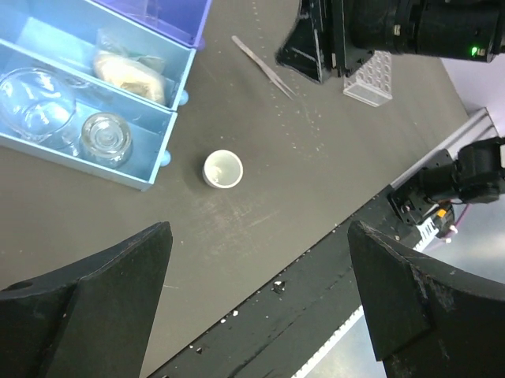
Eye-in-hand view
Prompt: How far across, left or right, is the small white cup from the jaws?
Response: 4.3 cm to the left.

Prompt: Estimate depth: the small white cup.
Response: I'd say 38.1 cm.

